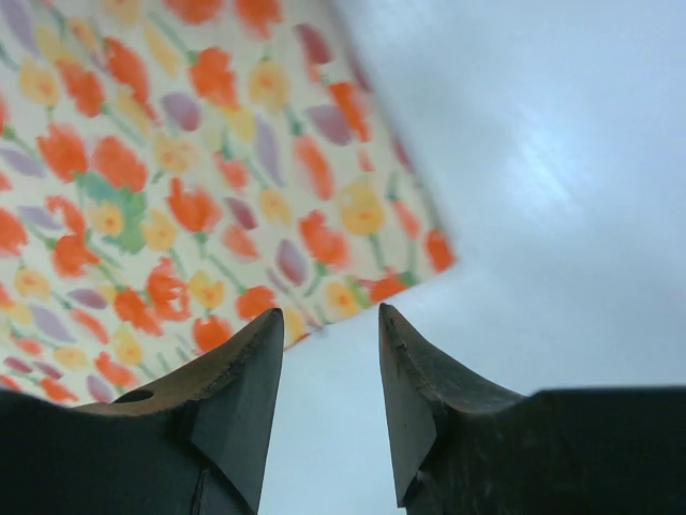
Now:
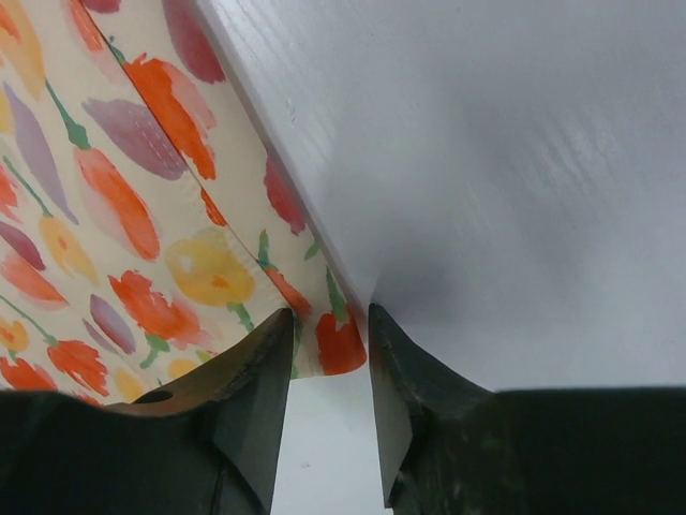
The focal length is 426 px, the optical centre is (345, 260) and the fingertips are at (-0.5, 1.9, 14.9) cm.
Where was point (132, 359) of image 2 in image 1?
[299, 291]
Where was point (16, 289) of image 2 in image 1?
[227, 251]
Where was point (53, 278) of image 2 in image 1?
[257, 234]
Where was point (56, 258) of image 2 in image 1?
[265, 215]
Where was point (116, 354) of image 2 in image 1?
[284, 292]
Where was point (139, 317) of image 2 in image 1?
[313, 248]
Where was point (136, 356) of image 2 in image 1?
[304, 286]
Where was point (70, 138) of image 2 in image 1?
[290, 133]
